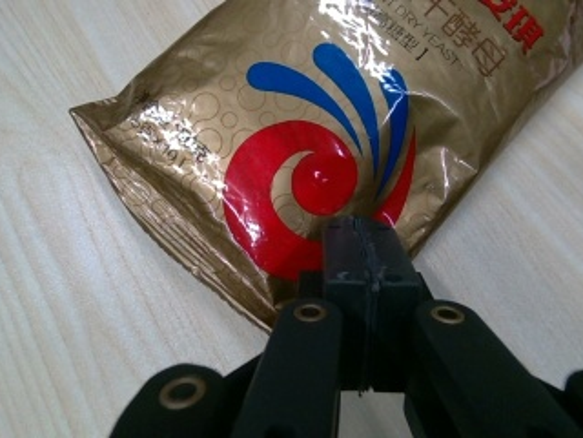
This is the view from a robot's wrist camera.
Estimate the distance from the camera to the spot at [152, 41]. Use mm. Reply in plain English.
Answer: Around 134 mm.
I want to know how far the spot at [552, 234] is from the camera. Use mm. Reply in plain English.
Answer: I'd estimate 110 mm.
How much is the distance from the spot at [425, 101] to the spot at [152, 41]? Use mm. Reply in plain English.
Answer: ~93 mm
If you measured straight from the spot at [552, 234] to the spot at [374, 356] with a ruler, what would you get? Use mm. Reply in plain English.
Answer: Around 72 mm.
